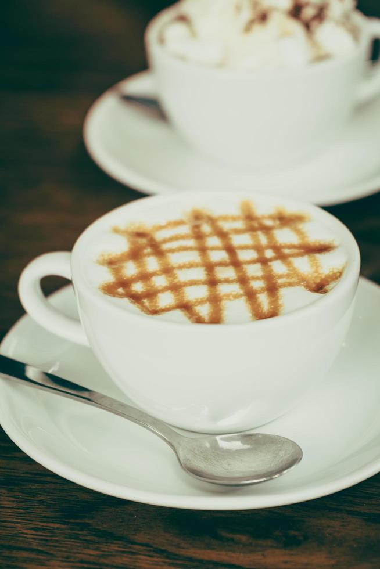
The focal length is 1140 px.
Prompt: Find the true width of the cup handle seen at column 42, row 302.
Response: 2.1 cm or so.

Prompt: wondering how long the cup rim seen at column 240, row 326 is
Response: I'd say 9.9 cm.

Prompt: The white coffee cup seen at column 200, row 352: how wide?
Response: roughly 10.8 cm

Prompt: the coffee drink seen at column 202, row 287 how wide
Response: Best guess: 11.6 cm.

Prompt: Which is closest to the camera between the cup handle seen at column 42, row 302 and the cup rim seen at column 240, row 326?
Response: It looks like the cup rim is nearer.

